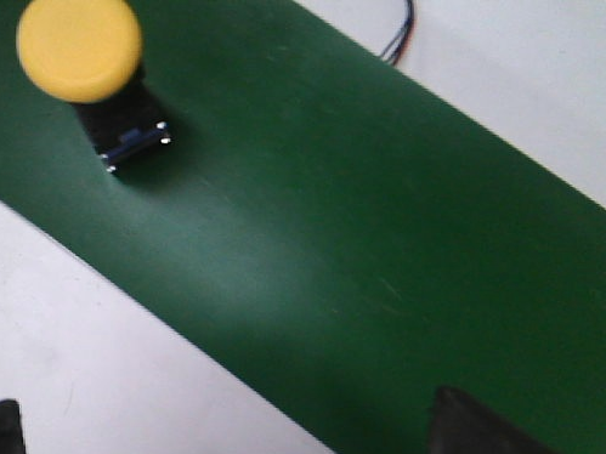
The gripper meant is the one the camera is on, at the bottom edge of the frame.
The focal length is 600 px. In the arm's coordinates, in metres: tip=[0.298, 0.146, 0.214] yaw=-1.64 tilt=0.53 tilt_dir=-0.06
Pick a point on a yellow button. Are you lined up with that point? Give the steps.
Yellow button: at (77, 45)
Where the gripper would land: (238, 403)
Gap right in the picture ≈ -0.041 m
Gap up in the picture ≈ 0.101 m
Picture right, in the arm's axes = (cos(yaw), sin(yaw)) = (cos(-1.64), sin(-1.64)) = (-0.069, -0.998)
Picture up, in the arm's axes = (-sin(yaw), cos(yaw)) = (0.998, -0.069)
Move = gap right · picture right + gap up · picture up = -0.041 · (-0.069, -0.998) + 0.101 · (0.998, -0.069) = (0.104, 0.034) m
New position = tip + move = (0.298, 0.146) + (0.104, 0.034) = (0.402, 0.180) m
Distance to move = √(0.104² + 0.034²) = 0.109 m
Lined up (within 0.02 m)? 0.109 ≥ 0.02, so no
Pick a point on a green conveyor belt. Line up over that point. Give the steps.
Green conveyor belt: at (339, 236)
Where the gripper would land: (238, 403)
Gap right in the picture ≈ 0.043 m
Gap up in the picture ≈ 0.071 m
Picture right, in the arm's axes = (cos(yaw), sin(yaw)) = (cos(-1.64), sin(-1.64)) = (-0.069, -0.998)
Picture up, in the arm's axes = (-sin(yaw), cos(yaw)) = (0.998, -0.069)
Move = gap right · picture right + gap up · picture up = 0.043 · (-0.069, -0.998) + 0.071 · (0.998, -0.069) = (0.068, -0.048) m
New position = tip + move = (0.298, 0.146) + (0.068, -0.048) = (0.366, 0.098) m
Distance to move = √(0.068² + (-0.048)²) = 0.083 m
Already lined up (within 0.02 m)? 0.083 ≥ 0.02, so no
